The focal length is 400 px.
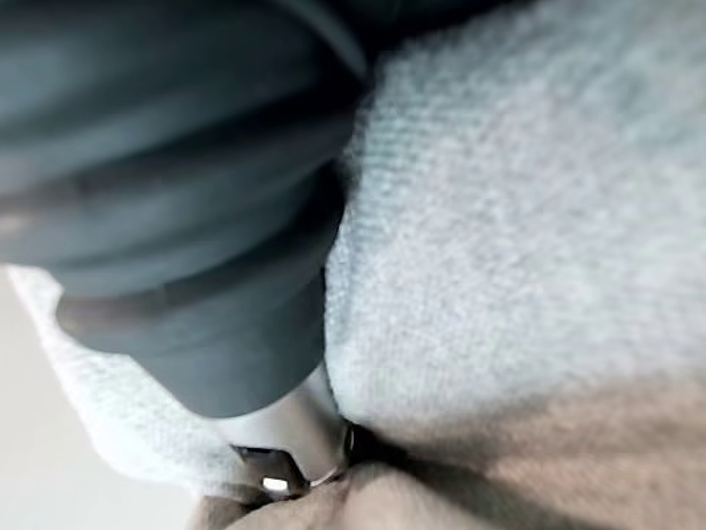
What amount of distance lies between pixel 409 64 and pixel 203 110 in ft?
0.111

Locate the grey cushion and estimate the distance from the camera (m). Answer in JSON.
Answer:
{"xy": [572, 210], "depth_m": 0.057}

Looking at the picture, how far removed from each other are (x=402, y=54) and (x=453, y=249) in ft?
0.106

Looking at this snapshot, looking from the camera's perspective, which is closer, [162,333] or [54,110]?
[54,110]

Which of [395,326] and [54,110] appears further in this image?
[395,326]

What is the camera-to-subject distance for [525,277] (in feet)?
0.208

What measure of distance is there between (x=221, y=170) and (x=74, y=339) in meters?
0.042

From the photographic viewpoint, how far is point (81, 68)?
1.64 inches

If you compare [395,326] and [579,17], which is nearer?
[579,17]

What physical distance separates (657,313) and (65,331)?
0.297 ft

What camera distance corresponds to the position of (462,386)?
0.076m

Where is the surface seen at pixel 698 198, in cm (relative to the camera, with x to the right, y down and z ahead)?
(4.2, -0.8, 4.8)

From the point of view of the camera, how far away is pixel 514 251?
6.3cm

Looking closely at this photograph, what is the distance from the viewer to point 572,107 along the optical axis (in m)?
0.054

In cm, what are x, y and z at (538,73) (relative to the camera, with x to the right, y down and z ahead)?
(2.5, -2.6, 5.5)

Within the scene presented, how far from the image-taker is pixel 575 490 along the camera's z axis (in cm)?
6.6

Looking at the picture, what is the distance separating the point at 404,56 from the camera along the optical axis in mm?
64

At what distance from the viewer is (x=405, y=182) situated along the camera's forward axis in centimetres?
7.0
